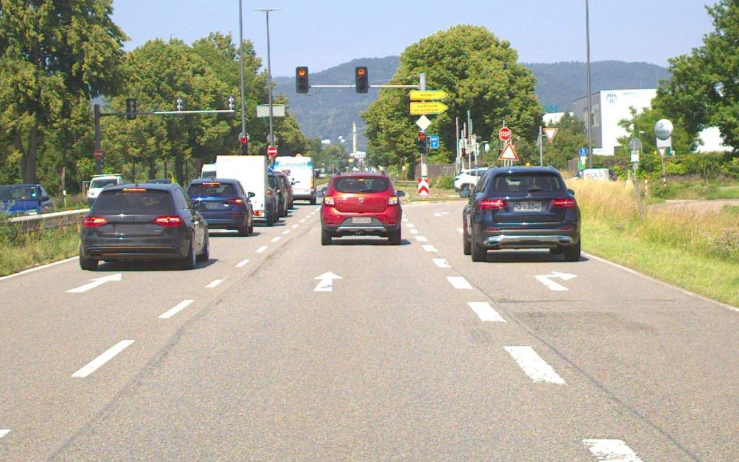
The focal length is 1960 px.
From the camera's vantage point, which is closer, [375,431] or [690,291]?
[375,431]

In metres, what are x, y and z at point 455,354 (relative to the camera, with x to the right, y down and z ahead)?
(0.72, 1.02, 16.37)

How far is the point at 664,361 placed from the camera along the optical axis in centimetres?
1571

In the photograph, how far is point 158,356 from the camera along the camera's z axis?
16.2 meters

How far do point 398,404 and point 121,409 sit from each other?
1799 mm

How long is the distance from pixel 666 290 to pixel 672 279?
2491 millimetres

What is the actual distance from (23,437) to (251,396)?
8.00 feet

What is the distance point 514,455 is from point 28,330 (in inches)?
356

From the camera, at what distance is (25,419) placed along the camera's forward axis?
1209cm

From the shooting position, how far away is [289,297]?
24.0 metres

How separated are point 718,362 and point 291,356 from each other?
137 inches

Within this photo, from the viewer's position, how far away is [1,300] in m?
23.5

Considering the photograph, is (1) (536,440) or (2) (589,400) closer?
(1) (536,440)

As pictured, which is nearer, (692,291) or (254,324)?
(254,324)

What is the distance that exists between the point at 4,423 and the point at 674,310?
36.8 feet

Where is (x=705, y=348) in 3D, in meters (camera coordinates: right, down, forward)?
(2.91, 1.02, 16.95)

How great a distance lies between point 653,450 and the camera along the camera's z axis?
10.8 m

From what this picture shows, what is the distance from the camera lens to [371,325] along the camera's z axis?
19.3m

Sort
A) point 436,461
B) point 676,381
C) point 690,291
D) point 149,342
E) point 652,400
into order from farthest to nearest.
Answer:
point 690,291, point 149,342, point 676,381, point 652,400, point 436,461

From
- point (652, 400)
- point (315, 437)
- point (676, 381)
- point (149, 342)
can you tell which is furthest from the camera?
point (149, 342)

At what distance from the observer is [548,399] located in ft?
43.2

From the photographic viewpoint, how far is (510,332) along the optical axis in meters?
18.6

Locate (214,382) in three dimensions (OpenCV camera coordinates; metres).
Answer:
(-1.13, 1.10, 14.27)
